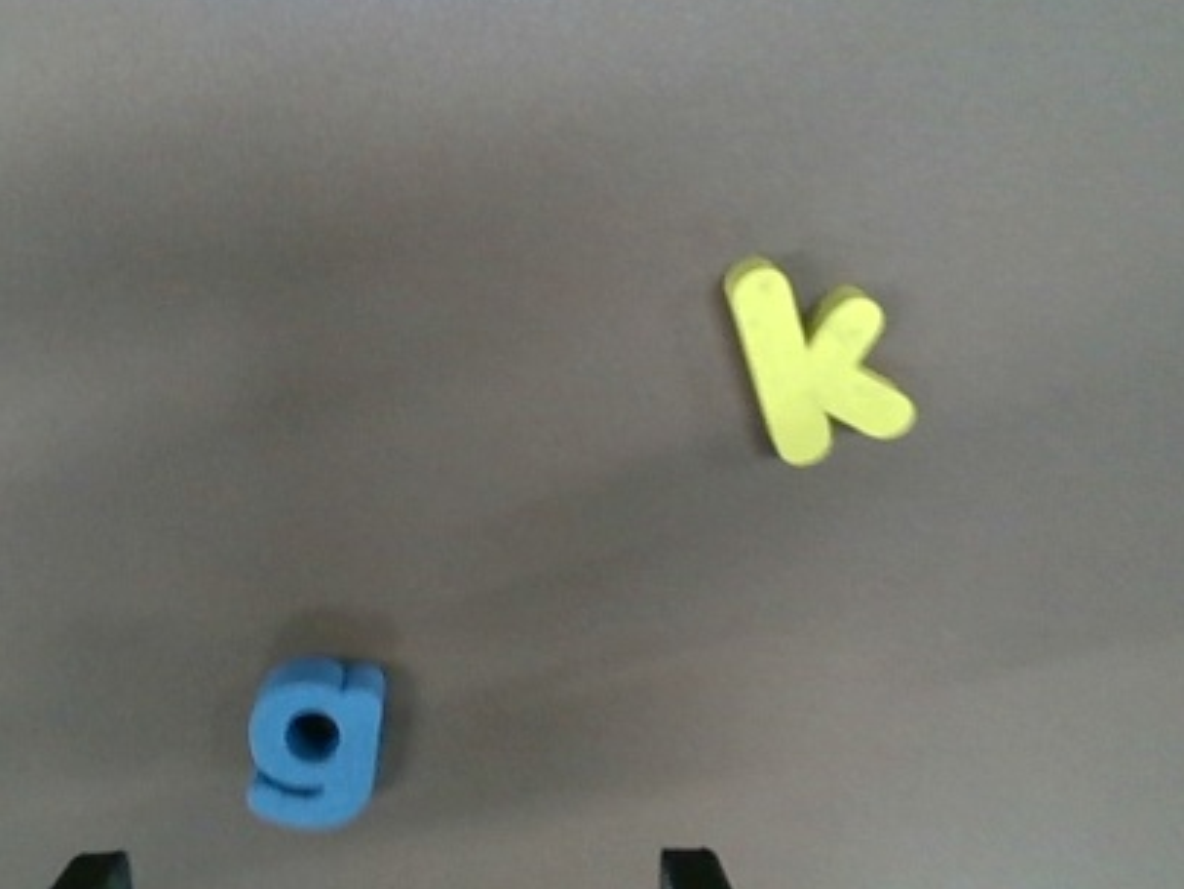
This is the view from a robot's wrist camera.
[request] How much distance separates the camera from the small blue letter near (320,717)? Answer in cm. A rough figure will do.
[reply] 21 centimeters.
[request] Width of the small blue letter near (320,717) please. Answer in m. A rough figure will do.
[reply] 0.02 meters.
